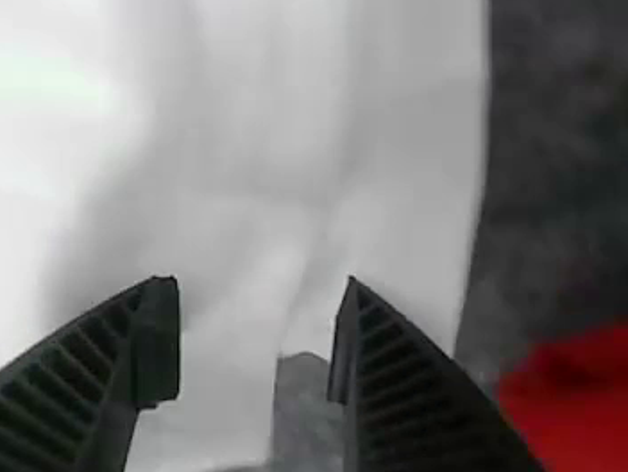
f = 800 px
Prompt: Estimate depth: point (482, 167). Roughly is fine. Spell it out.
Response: thirteen centimetres

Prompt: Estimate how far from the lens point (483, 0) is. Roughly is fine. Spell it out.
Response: twelve centimetres

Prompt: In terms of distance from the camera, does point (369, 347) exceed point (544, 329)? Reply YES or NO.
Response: NO

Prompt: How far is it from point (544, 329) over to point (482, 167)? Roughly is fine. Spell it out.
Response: four centimetres

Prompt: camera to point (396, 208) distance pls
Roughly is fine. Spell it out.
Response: thirteen centimetres

